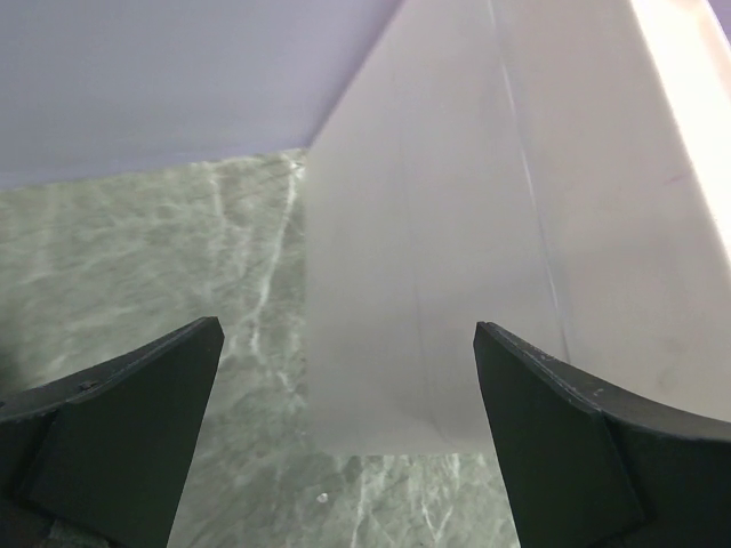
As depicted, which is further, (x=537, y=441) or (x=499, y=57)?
(x=499, y=57)

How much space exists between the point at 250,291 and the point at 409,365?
6.78 inches

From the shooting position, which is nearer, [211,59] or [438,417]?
[438,417]

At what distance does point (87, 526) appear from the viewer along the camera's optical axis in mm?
80

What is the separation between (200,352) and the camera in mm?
132

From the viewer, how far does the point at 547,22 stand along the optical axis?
0.15m

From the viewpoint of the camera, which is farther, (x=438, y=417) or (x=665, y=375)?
(x=438, y=417)

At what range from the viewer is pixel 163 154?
0.34 metres

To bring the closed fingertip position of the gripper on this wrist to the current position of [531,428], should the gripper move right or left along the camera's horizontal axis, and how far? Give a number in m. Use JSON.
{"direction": "right", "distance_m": 0.043}

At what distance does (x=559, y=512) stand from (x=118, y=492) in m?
0.09

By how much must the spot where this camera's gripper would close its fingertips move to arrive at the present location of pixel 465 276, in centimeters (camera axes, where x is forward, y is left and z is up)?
(2.8, -4.6, 1.8)

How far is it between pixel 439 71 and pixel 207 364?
0.16 m

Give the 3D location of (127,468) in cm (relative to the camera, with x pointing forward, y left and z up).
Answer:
(9.2, 4.9, -4.0)

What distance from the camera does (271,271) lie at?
35.5cm

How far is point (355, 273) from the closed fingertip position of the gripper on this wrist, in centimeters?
12.6

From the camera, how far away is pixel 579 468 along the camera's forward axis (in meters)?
0.08

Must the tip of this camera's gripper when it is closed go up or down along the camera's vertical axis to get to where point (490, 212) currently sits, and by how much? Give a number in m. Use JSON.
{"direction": "up", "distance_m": 0.041}

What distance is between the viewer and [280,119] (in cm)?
36.1

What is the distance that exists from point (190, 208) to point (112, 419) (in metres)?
0.28

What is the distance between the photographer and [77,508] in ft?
0.25

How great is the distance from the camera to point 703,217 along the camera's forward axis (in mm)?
103

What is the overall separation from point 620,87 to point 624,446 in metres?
0.10

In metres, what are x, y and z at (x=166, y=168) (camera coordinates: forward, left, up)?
(0.343, 0.152, 0.084)

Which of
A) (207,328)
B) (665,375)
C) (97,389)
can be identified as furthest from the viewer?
(207,328)

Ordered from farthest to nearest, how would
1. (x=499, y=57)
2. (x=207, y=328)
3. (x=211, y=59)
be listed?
(x=211, y=59)
(x=499, y=57)
(x=207, y=328)

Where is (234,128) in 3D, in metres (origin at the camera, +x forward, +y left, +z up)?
(0.349, 0.101, 0.117)

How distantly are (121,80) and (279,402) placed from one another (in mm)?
231
